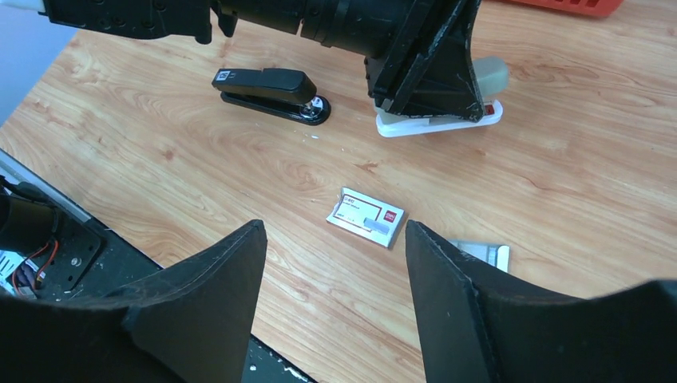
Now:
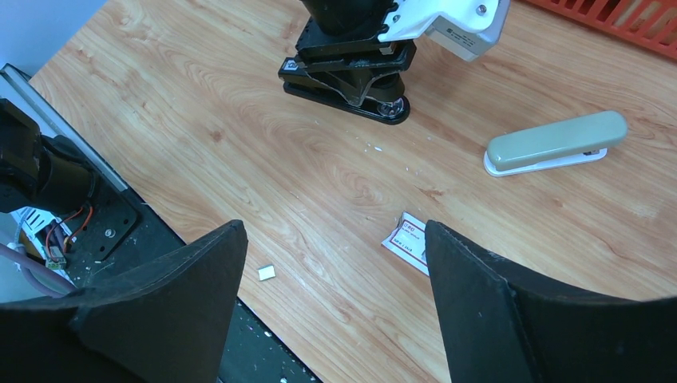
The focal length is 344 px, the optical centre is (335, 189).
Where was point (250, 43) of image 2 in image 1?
[191, 67]
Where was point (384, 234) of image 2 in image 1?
[328, 212]
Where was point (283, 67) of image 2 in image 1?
[216, 78]
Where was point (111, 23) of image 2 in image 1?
[64, 73]
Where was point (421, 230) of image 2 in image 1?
[361, 200]
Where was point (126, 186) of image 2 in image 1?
[89, 216]
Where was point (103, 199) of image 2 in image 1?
[68, 232]
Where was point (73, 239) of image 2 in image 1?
[42, 275]
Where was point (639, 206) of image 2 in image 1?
[551, 141]
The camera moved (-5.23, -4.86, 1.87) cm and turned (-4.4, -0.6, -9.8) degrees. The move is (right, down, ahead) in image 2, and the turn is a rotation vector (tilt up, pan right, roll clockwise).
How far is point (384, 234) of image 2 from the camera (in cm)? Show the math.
In image 1: (328, 212)
Lens distortion: small
Without the rotation = (328, 212) rotated by (4.4, 0.6, 9.8) degrees = (330, 184)
Disparity in x = 330 - 384 = -54 px
Pixels from centre = 330 - 335 = -5 px
Depth = (focal length * move right - pixels from centre * move ahead) / disparity = (344 * (-5.23) - (-5) * 1.87) / (-54) = (-1799.12 - (-9.35)) / (-54) = -1789.77 / (-54) = 33.1 cm
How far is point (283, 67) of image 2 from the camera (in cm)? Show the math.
In image 1: (216, 78)
Lens distortion: small
Without the rotation = (216, 78) rotated by (4.4, 0.6, 9.8) degrees = (240, 29)
Disparity in x = 240 - 283 = -43 px
Pixels from centre = 240 - 335 = -95 px
Depth = (focal length * move right - pixels from centre * move ahead) / disparity = (344 * (-5.23) - (-95) * 1.87) / (-43) = (-1799.12 - (-177.65)) / (-43) = -1621.47 / (-43) = 37.7 cm
